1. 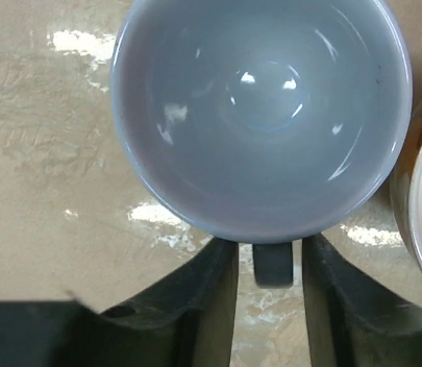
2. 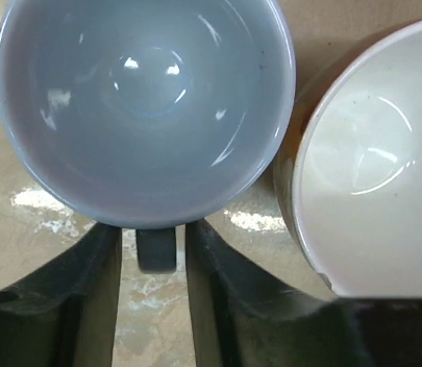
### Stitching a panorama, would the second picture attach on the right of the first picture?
yes

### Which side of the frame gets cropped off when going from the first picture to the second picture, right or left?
left

